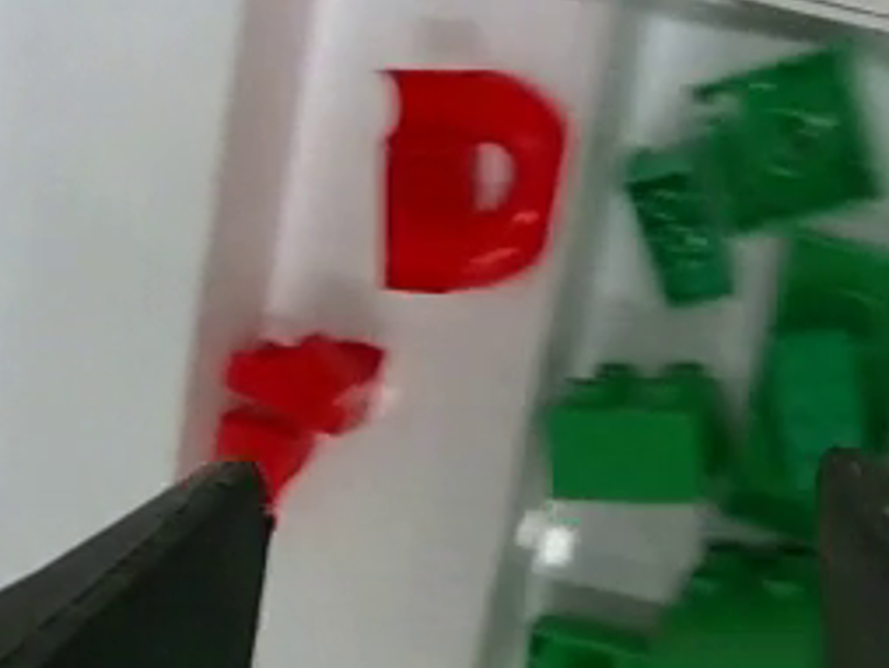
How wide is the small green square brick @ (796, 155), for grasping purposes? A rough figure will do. approx. 3 cm
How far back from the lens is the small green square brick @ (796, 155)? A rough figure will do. approx. 27 cm
